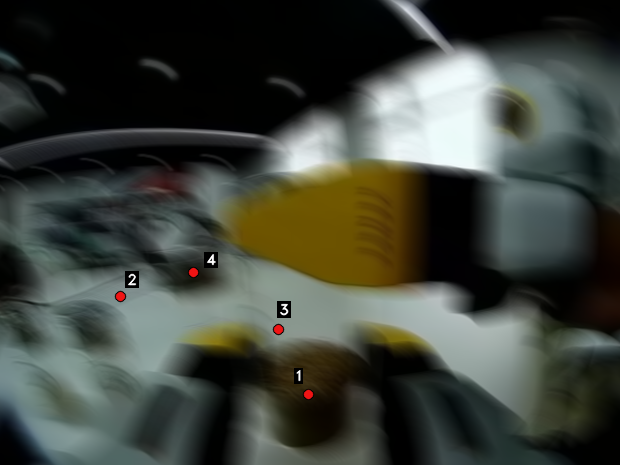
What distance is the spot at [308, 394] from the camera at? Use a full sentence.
The distance between the lens and the spot at [308, 394] is 7 cm.
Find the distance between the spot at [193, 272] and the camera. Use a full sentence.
The distance between the camera and the spot at [193, 272] comes out to 12 cm.
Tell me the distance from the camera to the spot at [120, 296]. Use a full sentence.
The camera is separated from the spot at [120, 296] by 40 cm.
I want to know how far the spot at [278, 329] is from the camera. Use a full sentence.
The range from the camera to the spot at [278, 329] is 8 cm.
